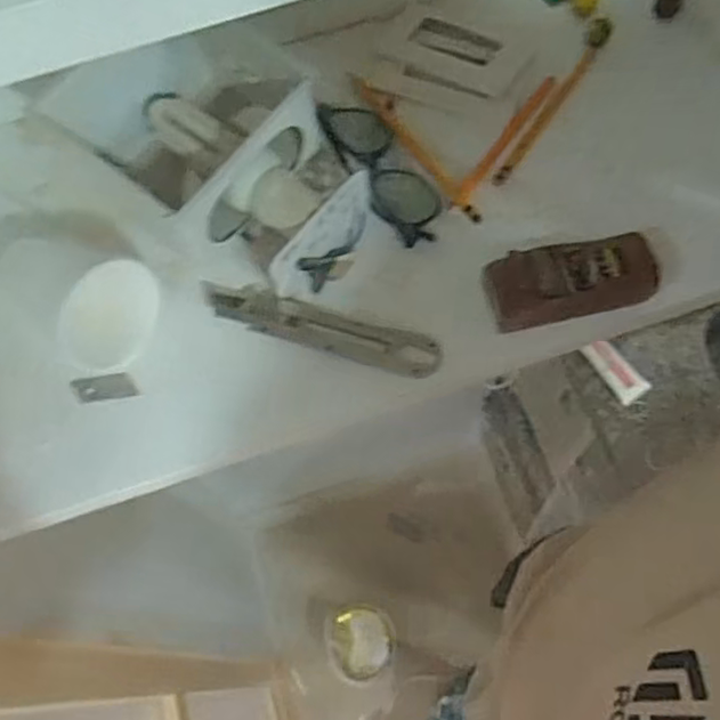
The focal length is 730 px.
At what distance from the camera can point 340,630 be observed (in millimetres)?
1729

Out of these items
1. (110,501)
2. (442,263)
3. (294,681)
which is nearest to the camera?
(110,501)

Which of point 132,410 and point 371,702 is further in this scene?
point 371,702

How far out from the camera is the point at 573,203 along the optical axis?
1.759ft

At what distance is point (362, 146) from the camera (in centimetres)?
54.4

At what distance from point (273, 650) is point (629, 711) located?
5.856 ft

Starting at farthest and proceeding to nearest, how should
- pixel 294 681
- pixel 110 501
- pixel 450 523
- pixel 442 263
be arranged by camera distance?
pixel 450 523 > pixel 294 681 > pixel 442 263 > pixel 110 501

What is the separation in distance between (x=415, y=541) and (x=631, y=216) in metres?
1.622

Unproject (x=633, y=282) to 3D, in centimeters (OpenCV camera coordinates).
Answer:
(18.0, -5.1, 48.2)

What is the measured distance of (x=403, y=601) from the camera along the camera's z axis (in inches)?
79.01

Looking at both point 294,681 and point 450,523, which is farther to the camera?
point 450,523

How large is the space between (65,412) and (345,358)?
0.631 feet

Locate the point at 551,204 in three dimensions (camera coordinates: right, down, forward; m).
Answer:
(0.140, -0.114, 0.536)

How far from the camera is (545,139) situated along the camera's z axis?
0.554m

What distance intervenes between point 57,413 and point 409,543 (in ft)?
5.384

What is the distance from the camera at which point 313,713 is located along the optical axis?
1813mm

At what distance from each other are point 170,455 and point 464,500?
65.66 inches

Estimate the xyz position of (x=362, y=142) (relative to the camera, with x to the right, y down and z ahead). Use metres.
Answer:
(0.002, -0.162, 0.544)

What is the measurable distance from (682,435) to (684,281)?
698 mm

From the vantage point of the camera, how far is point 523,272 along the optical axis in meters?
0.480

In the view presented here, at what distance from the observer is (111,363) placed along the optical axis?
0.500 meters

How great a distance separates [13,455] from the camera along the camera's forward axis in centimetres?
48.0

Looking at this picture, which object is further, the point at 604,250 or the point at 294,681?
the point at 294,681
